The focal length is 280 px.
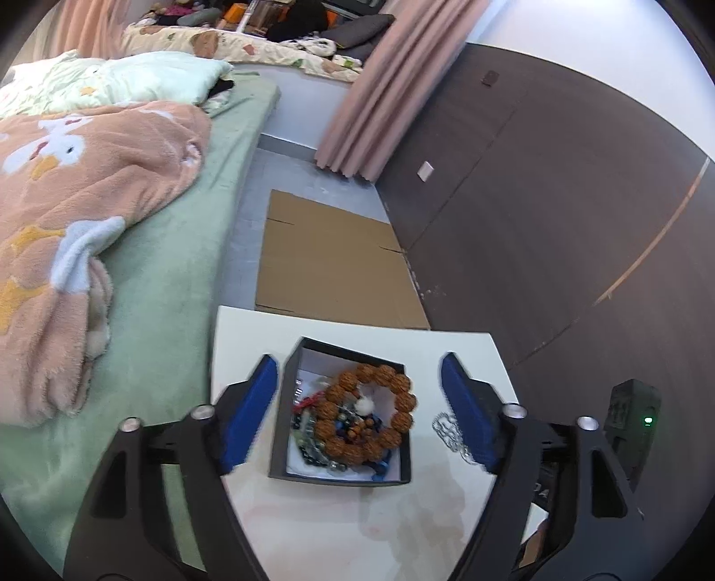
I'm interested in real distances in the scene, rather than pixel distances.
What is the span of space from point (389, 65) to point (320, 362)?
1486 mm

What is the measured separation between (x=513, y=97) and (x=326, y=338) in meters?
1.204

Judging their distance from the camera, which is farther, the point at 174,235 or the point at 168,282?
the point at 174,235

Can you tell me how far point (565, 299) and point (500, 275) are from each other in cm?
26.1

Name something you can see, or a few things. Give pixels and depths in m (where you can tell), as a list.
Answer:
- dark wall panel (559, 224): 0.657 m
- peach blanket (90, 201)
- black jewelry box (340, 476)
- brown bead bracelet (333, 409)

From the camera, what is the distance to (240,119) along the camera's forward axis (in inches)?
23.49

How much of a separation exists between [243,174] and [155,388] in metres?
0.453

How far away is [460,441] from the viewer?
0.290m

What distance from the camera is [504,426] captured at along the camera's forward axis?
7.0 cm

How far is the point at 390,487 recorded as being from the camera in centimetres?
21.8

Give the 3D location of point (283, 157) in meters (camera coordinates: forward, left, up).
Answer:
(1.492, 0.452, 0.782)

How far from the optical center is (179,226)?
0.304 metres

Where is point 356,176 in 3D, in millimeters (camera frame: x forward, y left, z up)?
(1756, 10, 747)

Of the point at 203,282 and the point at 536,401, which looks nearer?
the point at 203,282

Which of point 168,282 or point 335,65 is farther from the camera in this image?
point 335,65

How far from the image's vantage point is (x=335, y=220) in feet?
4.260

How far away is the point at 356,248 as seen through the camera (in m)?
1.231

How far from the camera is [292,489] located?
0.181m
